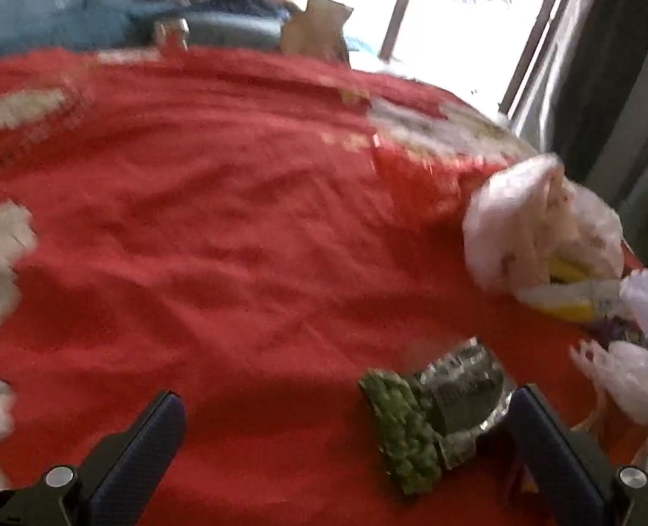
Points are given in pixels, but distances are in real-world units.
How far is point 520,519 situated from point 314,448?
0.09m

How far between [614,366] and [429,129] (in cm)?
35.3

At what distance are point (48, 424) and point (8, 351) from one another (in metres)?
0.04

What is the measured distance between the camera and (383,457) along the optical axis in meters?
0.13

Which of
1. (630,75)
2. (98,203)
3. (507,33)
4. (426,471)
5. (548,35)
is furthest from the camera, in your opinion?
(507,33)

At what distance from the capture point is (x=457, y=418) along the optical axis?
131 millimetres

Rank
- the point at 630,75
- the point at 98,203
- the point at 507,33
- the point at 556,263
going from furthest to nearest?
1. the point at 507,33
2. the point at 630,75
3. the point at 556,263
4. the point at 98,203

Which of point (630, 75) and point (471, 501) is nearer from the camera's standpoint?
point (471, 501)

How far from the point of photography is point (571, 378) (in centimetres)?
18.3

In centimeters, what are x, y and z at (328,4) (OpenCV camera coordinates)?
(0.4, -61.6, 79.9)

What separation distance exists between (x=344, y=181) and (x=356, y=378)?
0.15 metres

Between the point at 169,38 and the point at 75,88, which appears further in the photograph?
the point at 169,38

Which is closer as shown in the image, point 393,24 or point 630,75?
point 630,75

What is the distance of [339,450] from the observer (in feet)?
0.43

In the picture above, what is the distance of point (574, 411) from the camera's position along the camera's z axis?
0.543 feet

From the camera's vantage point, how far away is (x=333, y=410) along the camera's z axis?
0.466 feet

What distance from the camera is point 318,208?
0.24m

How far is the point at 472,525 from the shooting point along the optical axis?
115 millimetres

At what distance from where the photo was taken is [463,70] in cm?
208.3

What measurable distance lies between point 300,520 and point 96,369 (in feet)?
0.31

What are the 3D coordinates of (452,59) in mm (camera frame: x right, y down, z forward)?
(755, -1240, 2084)

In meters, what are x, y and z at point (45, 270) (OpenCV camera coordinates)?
(-0.136, 0.001, 0.159)

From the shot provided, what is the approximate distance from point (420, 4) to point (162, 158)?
238.8 centimetres
